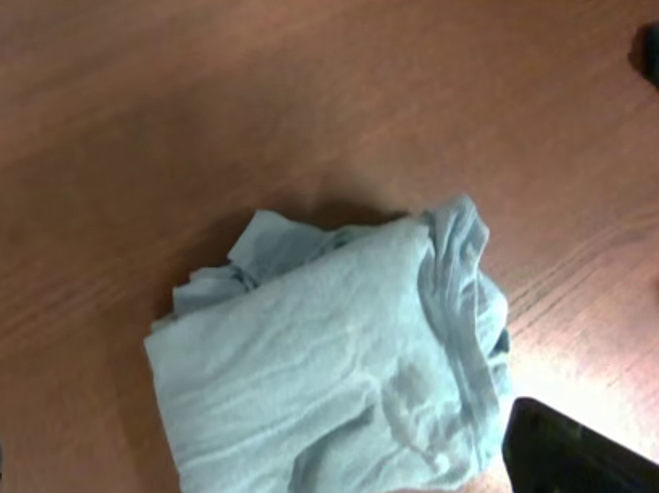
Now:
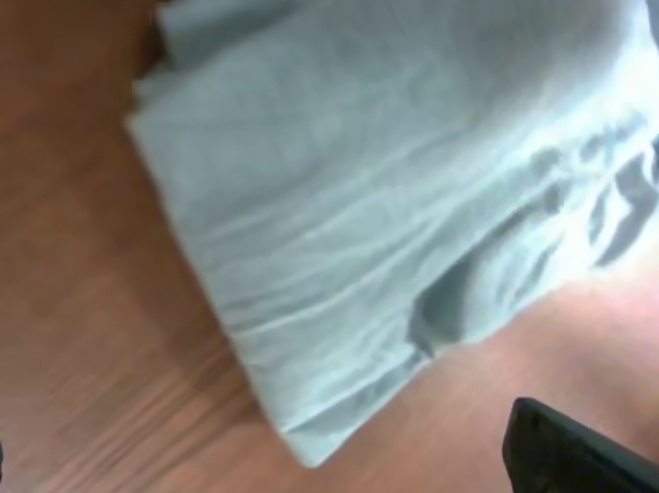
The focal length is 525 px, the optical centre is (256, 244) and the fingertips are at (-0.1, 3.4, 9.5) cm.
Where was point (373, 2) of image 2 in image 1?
[261, 302]
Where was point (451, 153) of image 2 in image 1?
[295, 377]
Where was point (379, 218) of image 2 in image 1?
[255, 408]
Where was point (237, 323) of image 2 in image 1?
[179, 460]
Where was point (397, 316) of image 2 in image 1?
[275, 476]
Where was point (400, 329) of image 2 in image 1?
[281, 489]
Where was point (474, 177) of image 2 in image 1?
[318, 393]
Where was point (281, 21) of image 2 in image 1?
[220, 303]
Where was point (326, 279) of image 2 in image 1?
[224, 438]
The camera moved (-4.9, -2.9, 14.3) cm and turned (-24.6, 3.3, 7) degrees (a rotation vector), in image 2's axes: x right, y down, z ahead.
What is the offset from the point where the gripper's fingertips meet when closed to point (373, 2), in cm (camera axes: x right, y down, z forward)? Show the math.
Same point in image 1: (261, 302)
Lens distortion: small
Corrected for the turn = (261, 302) rotated by (24.6, -3.3, -7) degrees = (223, 72)
Shift in x = 223 - 373 = -150 px
Pixels from centre = 223 - 256 = -33 px
Depth = (focal length · move right - pixels from centre · move ahead) / shift = (525 · (-4.9) - (-33) · 14.3) / (-150) = (-2572.5 - (-471.9)) / (-150) = -2100.6 / (-150) = 14.0 cm
Right of the camera = (x - centre x) · depth / focal length = (373 - 256) · 14.0 / 525 = 3.1 cm
Down from the camera = (y - centre y) · depth / focal length = (2 - 244) · 14.0 / 525 = -6.5 cm
Offset = (right, down, depth) - fingertips = (3.1, -6.5, 14.0) - (-0.1, 3.4, 9.5) = (3.2, -9.9, 4.5) cm
Between the fingers? no
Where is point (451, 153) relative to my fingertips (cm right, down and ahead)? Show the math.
Same point in image 1: (295, 377)
Lens distortion: small
Corrected for the turn = (295, 377) rotated by (24.6, -3.3, -7) degrees = (266, 144)
Shift in x = 266 - 451 = -185 px
Pixels from centre = 266 - 256 = 10 px
Depth = (focal length · move right - pixels from centre · move ahead) / shift = (525 · (-4.9) - 10 · 14.3) / (-185) = (-2572.5 - 143) / (-185) = -2715.5 / (-185) = 14.7 cm
Right of the camera = (x - centre x) · depth / focal length = (451 - 256) · 14.7 / 525 = 5.5 cm
Down from the camera = (y - centre y) · depth / focal length = (153 - 244) · 14.7 / 525 = -2.5 cm
Offset = (right, down, depth) - fingertips = (5.5, -2.5, 14.7) - (-0.1, 3.4, 9.5) = (5.6, -5.9, 5.2) cm
Between the fingers? no
